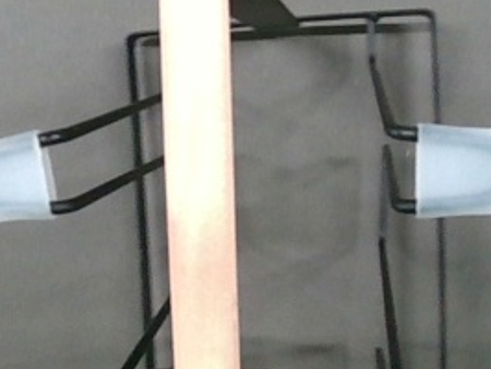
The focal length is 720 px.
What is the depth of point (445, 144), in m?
0.155
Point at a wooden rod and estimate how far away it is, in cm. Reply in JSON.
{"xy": [198, 222], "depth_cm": 13.9}
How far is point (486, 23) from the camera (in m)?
0.316
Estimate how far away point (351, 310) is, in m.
0.336
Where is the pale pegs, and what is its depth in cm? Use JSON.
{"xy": [467, 170], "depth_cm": 15.3}
